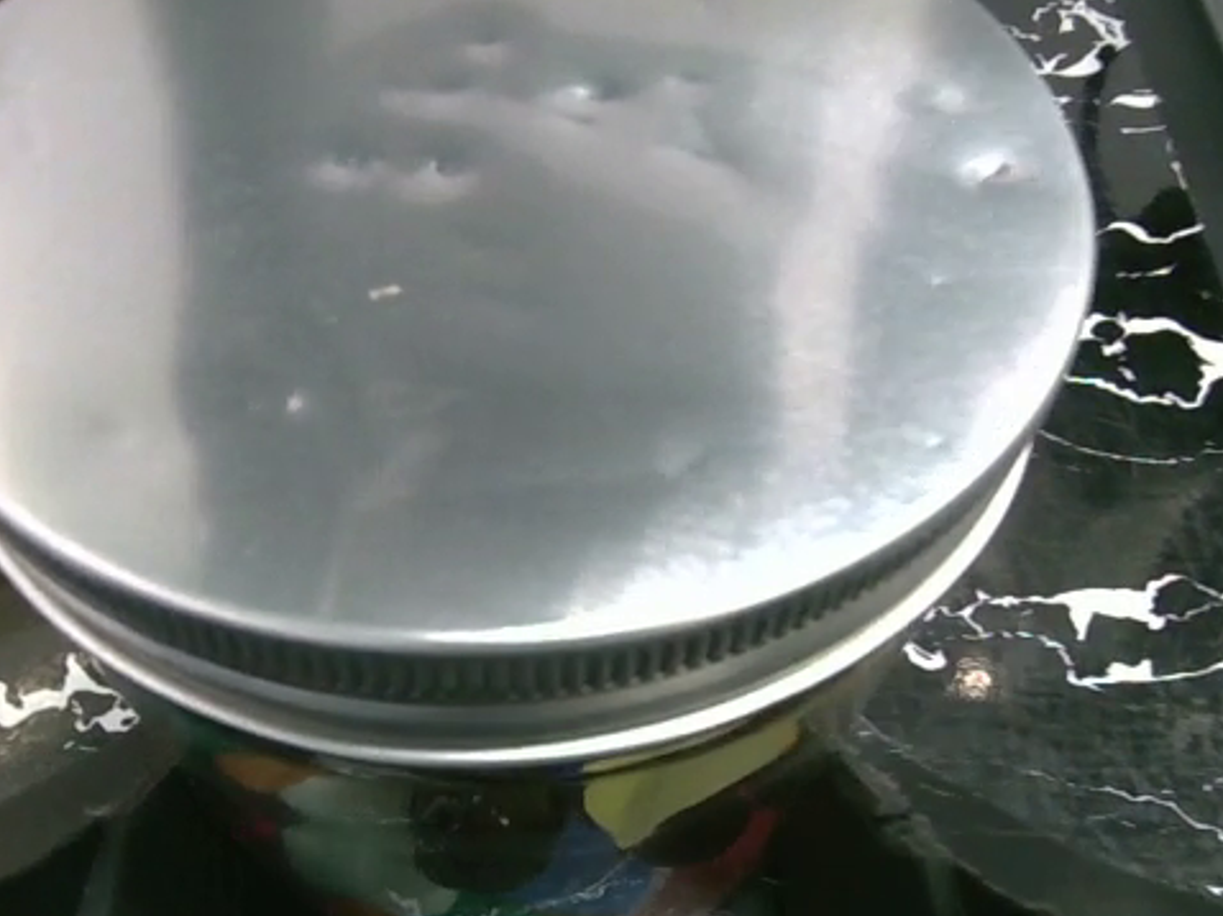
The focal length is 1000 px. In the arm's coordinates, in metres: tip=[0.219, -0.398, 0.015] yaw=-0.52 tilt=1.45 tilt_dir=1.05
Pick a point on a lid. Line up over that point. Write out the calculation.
Lid: pixel (431, 328)
Where the gripper would land: (533, 709)
Gap right in the image ~ -0.004 m
Gap up in the image ~ -0.019 m (as if seen from straight overhead; perspective puts the point's pixel above the landing spot)
Image right, in the arm's axes = (cos(yaw), sin(yaw)) = (cos(-0.52), sin(-0.52)) = (0.868, -0.497)
Image up, in the arm's axes = (-sin(yaw), cos(yaw)) = (0.497, 0.868)
Move = gap right * image right + gap up * image up = -0.004 * (0.868, -0.497) + (-0.019) * (0.497, 0.868) = (-0.013, -0.015) m
New position = tip + move = (0.219, -0.398) + (-0.013, -0.015) = (0.206, -0.413) m
Distance to move = sqrt((-0.013)**2 + (-0.015)**2) = 0.01985 m
Already lined up (within 0.02 m)? 0.01985 < 0.02, so yes
